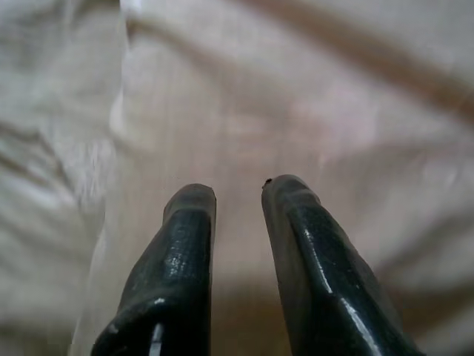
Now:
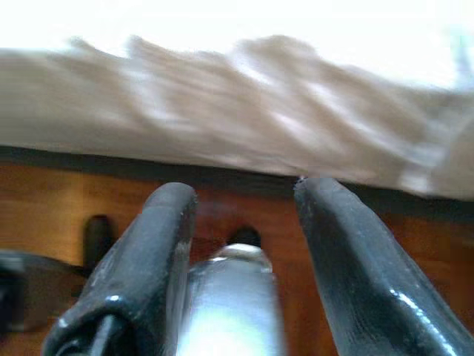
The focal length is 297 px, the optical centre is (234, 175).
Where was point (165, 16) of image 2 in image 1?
out of view
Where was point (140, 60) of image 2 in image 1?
out of view
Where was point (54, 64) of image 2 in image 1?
out of view
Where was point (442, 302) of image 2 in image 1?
on the gripper
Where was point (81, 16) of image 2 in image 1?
out of view
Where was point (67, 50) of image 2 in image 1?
out of view
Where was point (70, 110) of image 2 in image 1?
out of view
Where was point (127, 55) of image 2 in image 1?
out of view
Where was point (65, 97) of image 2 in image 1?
out of view
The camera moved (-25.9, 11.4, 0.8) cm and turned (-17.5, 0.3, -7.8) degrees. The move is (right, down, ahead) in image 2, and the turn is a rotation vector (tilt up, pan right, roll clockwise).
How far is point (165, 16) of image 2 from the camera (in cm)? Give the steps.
In image 1: out of view, so can't triangulate
Depth by eye: about 24.6 cm
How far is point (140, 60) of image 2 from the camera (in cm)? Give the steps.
In image 1: out of view, so can't triangulate
Depth by eye: about 26.0 cm
